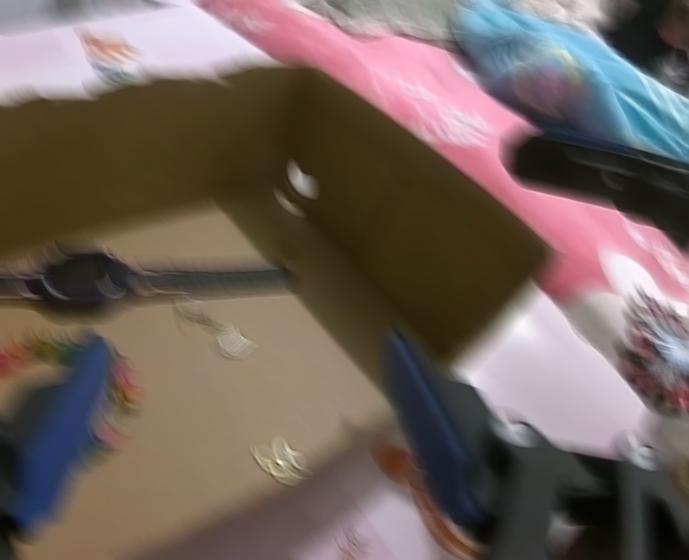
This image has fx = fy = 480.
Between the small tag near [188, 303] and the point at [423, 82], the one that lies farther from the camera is the point at [423, 82].
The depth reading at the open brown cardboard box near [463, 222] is two hundred seventy-two millimetres.
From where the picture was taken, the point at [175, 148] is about two hundred eighty-five millimetres away.
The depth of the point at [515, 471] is sixty-nine millimetres.
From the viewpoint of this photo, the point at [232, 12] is six hundred twenty-two millimetres away.
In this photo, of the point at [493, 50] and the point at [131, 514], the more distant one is the point at [493, 50].
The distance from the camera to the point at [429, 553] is two hundred twenty-two millimetres.
